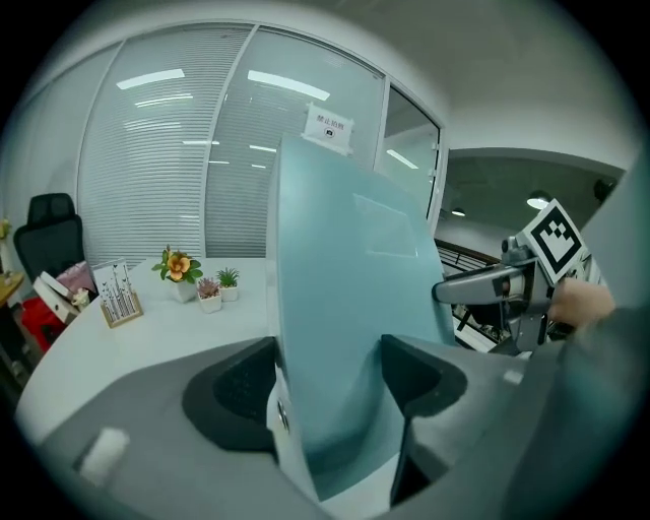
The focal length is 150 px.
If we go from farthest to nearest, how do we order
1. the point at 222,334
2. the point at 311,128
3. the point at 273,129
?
1. the point at 311,128
2. the point at 273,129
3. the point at 222,334

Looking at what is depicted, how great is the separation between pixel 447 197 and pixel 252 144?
200.93 inches

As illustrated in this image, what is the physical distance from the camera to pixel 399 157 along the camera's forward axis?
1.63 metres

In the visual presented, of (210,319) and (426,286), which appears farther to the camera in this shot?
(210,319)

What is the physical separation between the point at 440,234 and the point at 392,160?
5.55 m

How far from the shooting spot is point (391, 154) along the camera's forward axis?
170.7 cm

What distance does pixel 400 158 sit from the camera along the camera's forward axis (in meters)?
1.62

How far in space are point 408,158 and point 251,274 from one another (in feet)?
6.88

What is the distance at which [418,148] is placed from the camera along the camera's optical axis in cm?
140.7

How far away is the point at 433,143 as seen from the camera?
4.154ft

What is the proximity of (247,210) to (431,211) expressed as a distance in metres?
1.77

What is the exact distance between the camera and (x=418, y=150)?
141.4 centimetres

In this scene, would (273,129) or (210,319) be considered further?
(273,129)

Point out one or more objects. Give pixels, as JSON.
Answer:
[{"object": "case", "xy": [345, 305]}]

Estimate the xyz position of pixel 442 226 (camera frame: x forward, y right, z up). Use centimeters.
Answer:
(548.2, 484.3, 149.6)

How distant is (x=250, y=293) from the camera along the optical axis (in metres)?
0.43

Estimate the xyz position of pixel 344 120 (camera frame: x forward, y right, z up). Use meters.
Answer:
(0.803, 0.119, 0.950)

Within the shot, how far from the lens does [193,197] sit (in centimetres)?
64.0
